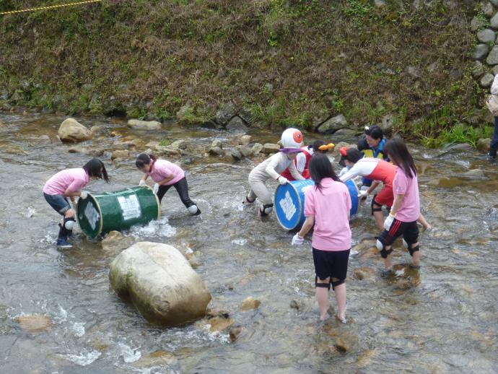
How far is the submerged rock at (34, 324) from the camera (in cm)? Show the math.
Edges: (18, 323), (51, 320)
Actual span ≈ 36.1 cm
Span in pixels = √((51 − 18)² + (323 − 320)²) = 33 px
Focal length ≈ 560 px
Depth = focal length × actual span ÷ span in pixels = 560 × 36.1 ÷ 33 = 612.6 cm
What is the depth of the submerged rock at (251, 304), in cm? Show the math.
Edges: (240, 304), (260, 303)
Actual span ≈ 22.8 cm
Span in pixels = √((260 − 240)² + (304 − 303)²) = 20 px
Depth = focal length × actual span ÷ span in pixels = 560 × 22.8 ÷ 20 = 638.4 cm
